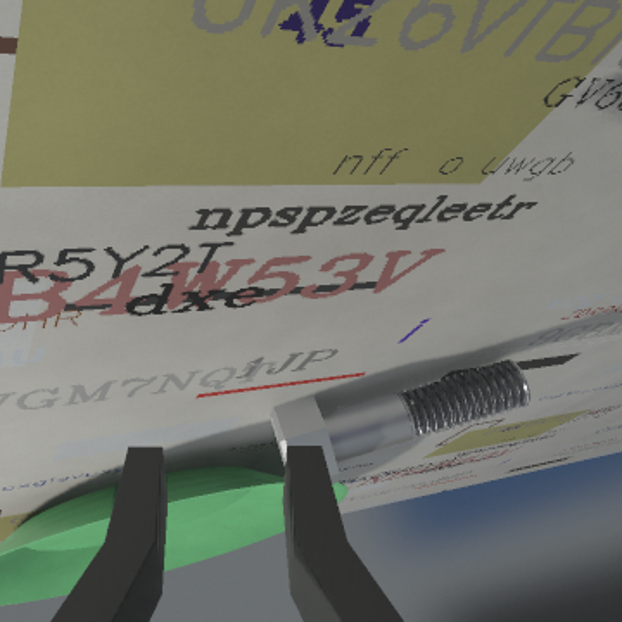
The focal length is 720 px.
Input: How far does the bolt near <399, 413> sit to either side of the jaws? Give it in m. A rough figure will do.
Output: 0.07 meters right, more or less.
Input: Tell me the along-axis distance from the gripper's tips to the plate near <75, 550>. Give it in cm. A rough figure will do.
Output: 14 centimeters from the fingertips.
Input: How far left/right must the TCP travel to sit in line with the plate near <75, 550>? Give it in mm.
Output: Around 82 millimeters left.
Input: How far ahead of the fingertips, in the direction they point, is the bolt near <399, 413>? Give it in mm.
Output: Approximately 98 millimeters.
